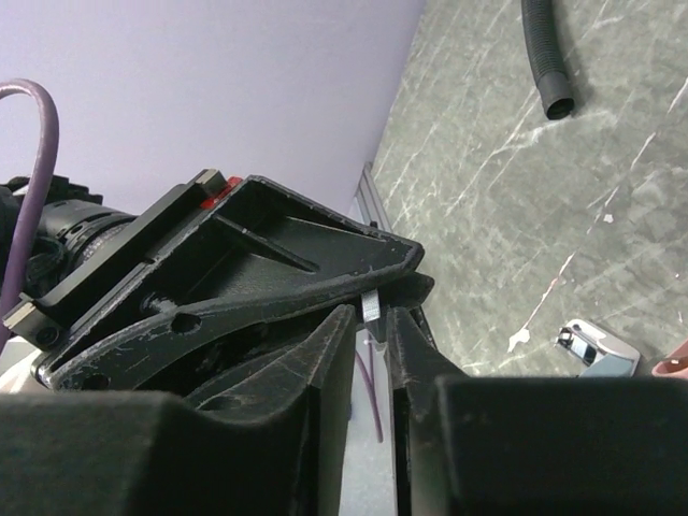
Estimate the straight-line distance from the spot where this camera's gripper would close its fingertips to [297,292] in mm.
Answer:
26

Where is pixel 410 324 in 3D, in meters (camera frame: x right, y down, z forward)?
(0.017, 0.017, 0.121)

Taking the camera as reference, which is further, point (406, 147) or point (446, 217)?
point (406, 147)

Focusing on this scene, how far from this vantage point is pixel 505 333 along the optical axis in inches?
16.26

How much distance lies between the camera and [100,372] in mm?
154

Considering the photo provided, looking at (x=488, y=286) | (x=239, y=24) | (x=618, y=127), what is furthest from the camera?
(x=239, y=24)

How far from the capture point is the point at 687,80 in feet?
0.860

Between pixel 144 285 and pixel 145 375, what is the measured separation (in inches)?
1.19

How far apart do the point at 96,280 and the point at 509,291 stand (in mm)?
340

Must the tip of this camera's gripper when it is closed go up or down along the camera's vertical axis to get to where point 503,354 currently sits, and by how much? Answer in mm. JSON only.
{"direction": "down", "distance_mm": 70}

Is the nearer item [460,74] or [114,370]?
[114,370]

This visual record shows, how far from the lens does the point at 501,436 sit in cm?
3.0

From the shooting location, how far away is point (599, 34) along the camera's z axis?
1.100ft

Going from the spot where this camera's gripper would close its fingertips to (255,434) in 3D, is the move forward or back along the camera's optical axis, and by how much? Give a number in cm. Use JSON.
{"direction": "back", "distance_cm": 10.3}

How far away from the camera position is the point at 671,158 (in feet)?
0.879

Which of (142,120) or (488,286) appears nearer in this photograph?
(488,286)

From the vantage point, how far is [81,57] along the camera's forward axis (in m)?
0.690

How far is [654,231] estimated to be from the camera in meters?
0.275

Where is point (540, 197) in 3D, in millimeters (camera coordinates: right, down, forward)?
(169, -52, 386)

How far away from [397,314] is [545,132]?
325 mm

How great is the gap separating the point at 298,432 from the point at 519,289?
0.375 m

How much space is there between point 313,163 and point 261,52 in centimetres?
21.1

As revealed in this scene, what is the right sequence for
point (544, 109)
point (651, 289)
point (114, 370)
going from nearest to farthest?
point (114, 370)
point (651, 289)
point (544, 109)

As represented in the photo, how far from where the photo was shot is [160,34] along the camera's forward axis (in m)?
0.684

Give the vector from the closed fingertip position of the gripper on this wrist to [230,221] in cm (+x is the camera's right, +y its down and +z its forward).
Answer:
(-5.1, -3.1, 3.1)

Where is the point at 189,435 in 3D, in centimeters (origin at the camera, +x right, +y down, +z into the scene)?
(-1.2, 1.4, 3.8)

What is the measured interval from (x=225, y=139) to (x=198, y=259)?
66.9 cm
